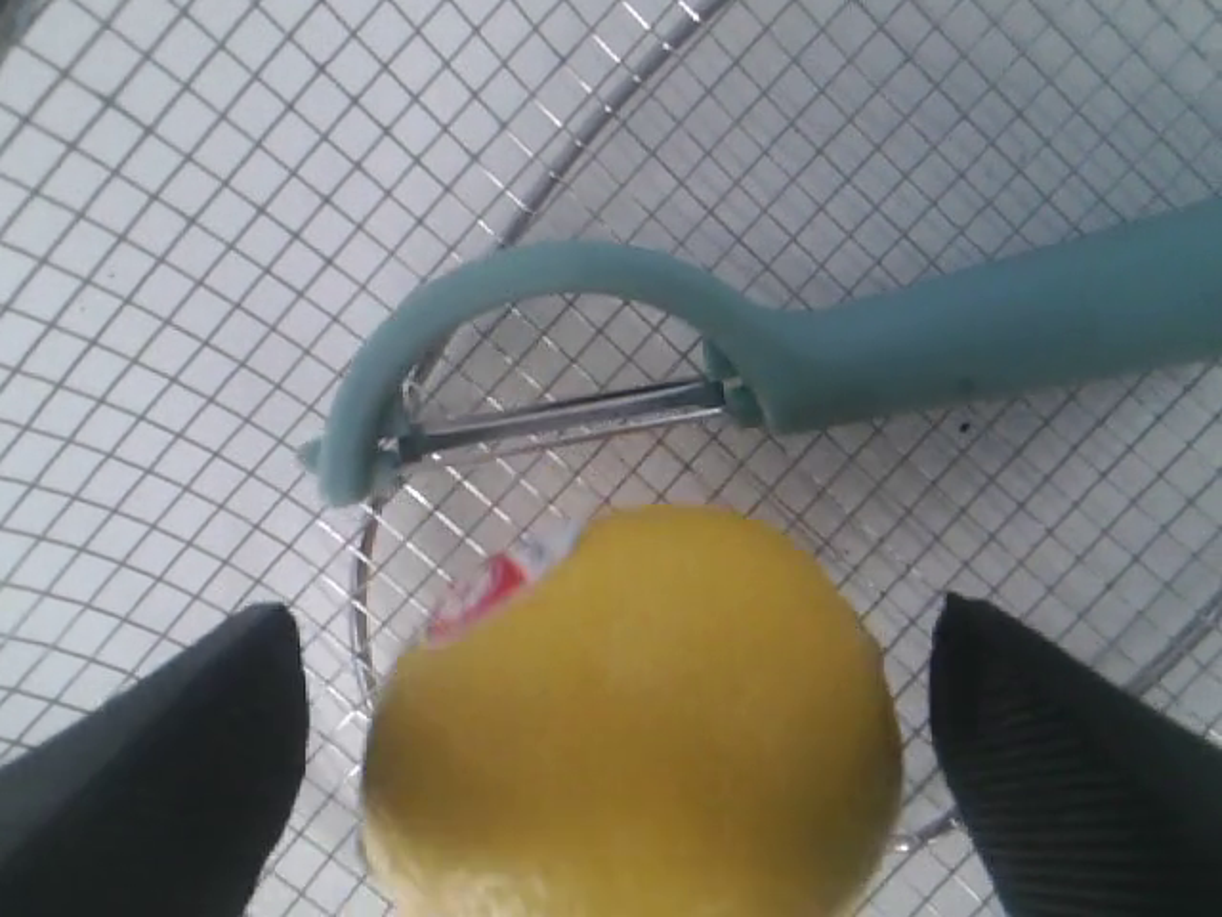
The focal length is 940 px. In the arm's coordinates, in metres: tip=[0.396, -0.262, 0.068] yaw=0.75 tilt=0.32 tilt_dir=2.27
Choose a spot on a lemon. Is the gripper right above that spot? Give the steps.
Lemon: at (663, 736)
Where the gripper would land: (622, 666)
Offset right in the image ≈ 0.003 m
Offset up in the image ≈ 0.000 m
Image right, in the arm's axes = (cos(yaw), sin(yaw)) = (cos(0.75), sin(0.75)) = (0.732, 0.682)
Image up, in the arm's axes = (-sin(yaw), cos(yaw)) = (-0.682, 0.732)
Move = offset right * image right + offset up * image up = 0.003 * (0.732, 0.682) + 0.000 * (-0.682, 0.732) = (0.002, 0.002) m
Target = tip + move = (0.396, -0.262) + (0.002, 0.002) = (0.398, -0.260) m
Distance to move = sqrt(0.002^2 + 0.002^2) = 0.003 m
Lined up (within 0.02 m)? 0.003 < 0.02, so yes
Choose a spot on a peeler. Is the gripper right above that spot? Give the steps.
Peeler: at (1117, 300)
Where the gripper would land: (622, 666)
Offset right in the image ≈ 0.070 m
Offset up in the image ≈ 0.047 m
Image right, in the arm's axes = (cos(yaw), sin(yaw)) = (cos(0.75), sin(0.75)) = (0.732, 0.682)
Image up, in the arm's axes = (-sin(yaw), cos(yaw)) = (-0.682, 0.732)
Move = offset right * image right + offset up * image up = 0.070 * (0.732, 0.682) + 0.047 * (-0.682, 0.732) = (0.019, 0.082) m
Target = tip + move = (0.396, -0.262) + (0.019, 0.082) = (0.415, -0.180) m
Distance to move = sqrt(0.019^2 + 0.082^2) = 0.084 m
Lined up (within 0.02 m)? 0.084 >= 0.02, so no
